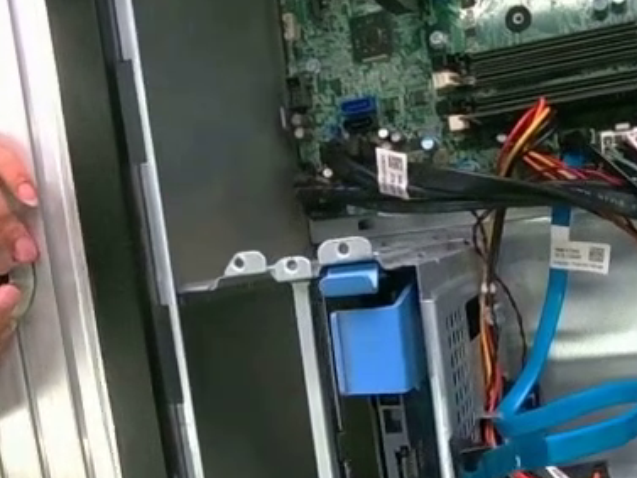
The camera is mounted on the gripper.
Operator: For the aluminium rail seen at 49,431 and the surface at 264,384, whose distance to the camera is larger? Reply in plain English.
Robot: Of the aluminium rail seen at 49,431 and the surface at 264,384, the more distant from the viewpoint is the aluminium rail seen at 49,431.
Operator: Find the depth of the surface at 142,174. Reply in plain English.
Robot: The camera sees the surface at 142,174 at a depth of 216mm.
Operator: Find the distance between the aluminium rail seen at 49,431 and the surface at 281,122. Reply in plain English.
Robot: A string stretched from the aluminium rail seen at 49,431 to the surface at 281,122 would measure 282mm.
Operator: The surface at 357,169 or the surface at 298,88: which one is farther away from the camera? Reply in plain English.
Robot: Of the surface at 357,169 and the surface at 298,88, the one farther from the camera is the surface at 298,88.
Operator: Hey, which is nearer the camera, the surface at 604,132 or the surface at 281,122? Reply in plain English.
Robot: Of the surface at 604,132 and the surface at 281,122, the camera is closer to the surface at 604,132.
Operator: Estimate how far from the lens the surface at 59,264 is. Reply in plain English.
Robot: The z-distance from the camera to the surface at 59,264 is 454mm.
